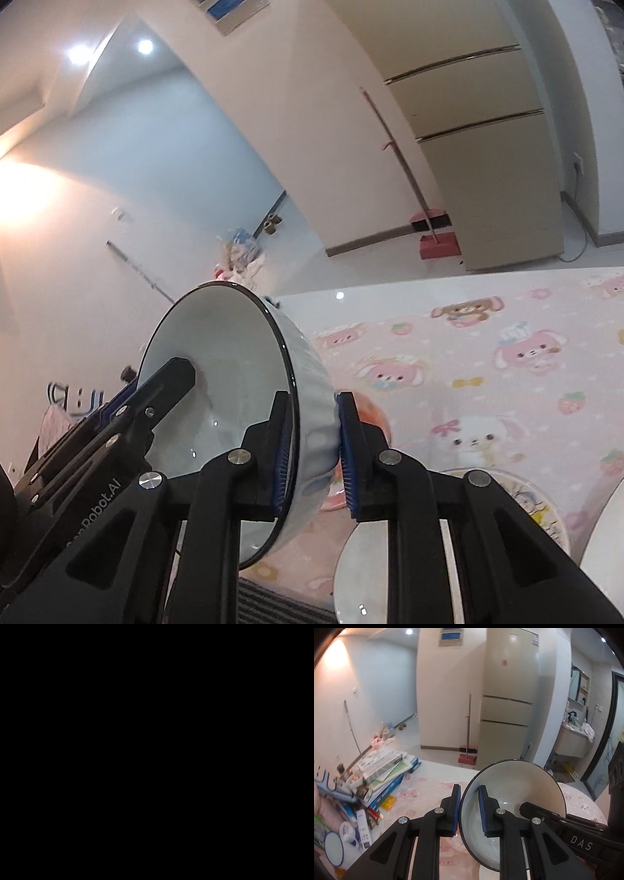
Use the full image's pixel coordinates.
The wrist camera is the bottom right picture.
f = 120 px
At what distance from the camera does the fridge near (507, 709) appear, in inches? 40.7in.
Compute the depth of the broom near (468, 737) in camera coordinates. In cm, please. 147.3cm.
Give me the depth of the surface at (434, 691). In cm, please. 140.7cm.
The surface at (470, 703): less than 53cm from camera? No.
